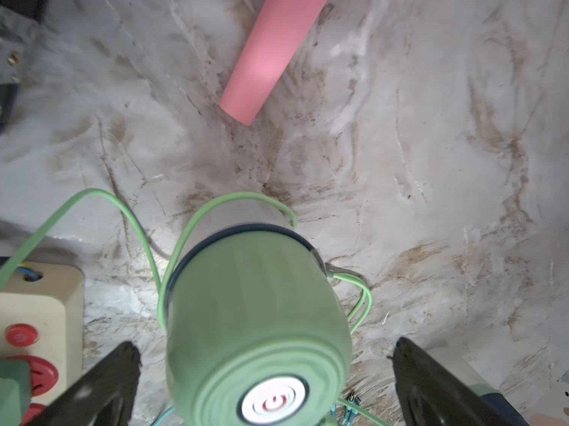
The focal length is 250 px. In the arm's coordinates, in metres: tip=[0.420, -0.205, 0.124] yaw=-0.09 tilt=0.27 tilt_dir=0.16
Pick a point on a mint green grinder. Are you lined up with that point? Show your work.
Mint green grinder: pixel (257, 317)
Going straight down, the gripper lands at: (265, 352)
Gap right in the image ≈ -0.002 m
Gap up in the image ≈ 0.015 m
Image right, in the arm's axes = (cos(yaw), sin(yaw)) = (cos(-0.09), sin(-0.09)) = (0.996, -0.090)
Image up, in the arm's axes = (-sin(yaw), cos(yaw)) = (0.090, 0.996)
Move = gap right · image right + gap up · image up = -0.002 · (0.996, -0.090) + 0.015 · (0.090, 0.996) = (-0.001, 0.015) m
Goal = tip + move = (0.420, -0.205) + (-0.001, 0.015) = (0.419, -0.190) m
Length of the move = √((-0.001)² + 0.015²) = 0.015 m
Lined up (within 0.02 m)? 0.015 < 0.02, so yes
